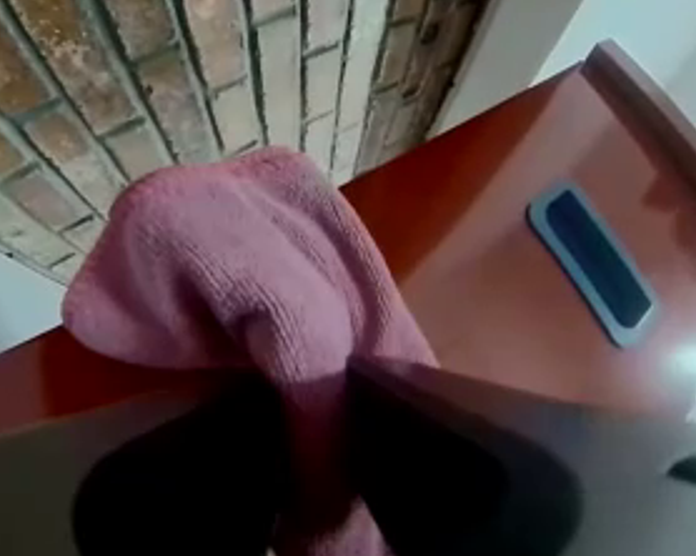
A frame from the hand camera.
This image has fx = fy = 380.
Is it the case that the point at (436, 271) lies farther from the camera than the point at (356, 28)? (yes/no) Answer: no
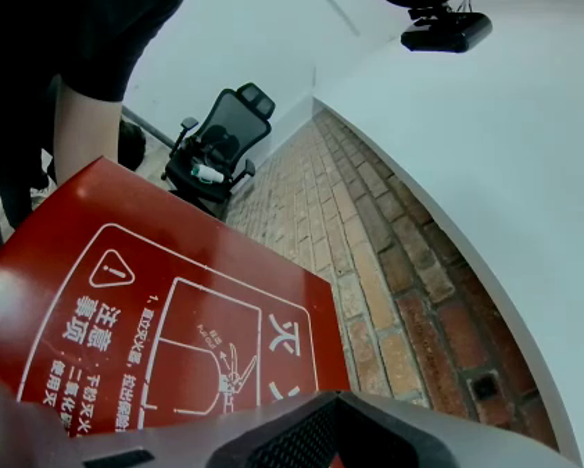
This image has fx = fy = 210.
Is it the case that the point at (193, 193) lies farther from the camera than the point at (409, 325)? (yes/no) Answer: yes
